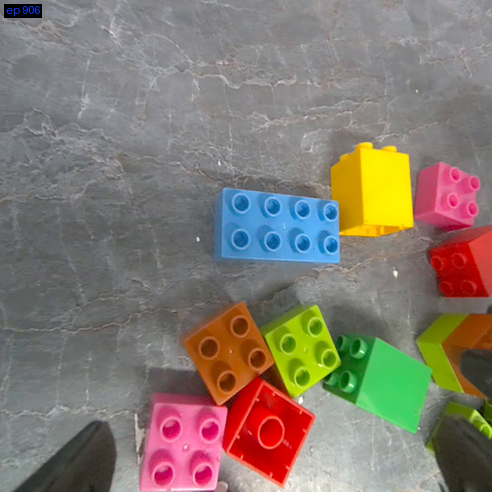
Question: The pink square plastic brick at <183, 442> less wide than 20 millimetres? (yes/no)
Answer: No.

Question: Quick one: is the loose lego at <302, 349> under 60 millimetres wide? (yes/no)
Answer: Yes.

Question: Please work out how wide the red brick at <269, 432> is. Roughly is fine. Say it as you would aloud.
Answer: Thirty-seven millimetres.

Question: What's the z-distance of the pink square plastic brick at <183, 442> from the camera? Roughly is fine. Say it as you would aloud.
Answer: One hundred forty-seven millimetres.

